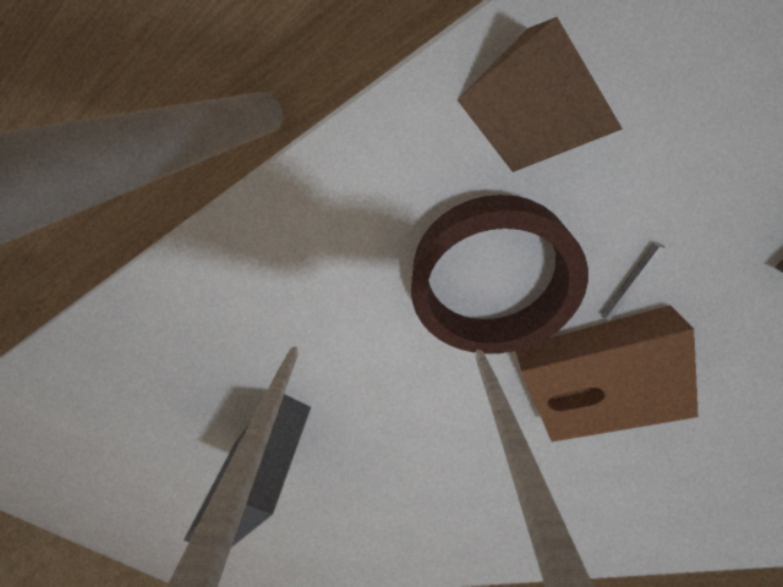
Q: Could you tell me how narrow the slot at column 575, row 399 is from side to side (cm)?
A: 1.9 centimeters
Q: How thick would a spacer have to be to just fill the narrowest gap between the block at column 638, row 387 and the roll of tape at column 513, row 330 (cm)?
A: 2.0 centimeters
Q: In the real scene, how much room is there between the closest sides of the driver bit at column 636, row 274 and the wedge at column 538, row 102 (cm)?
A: 8.3 centimeters
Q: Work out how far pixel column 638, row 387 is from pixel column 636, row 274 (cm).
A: 7.8 centimeters
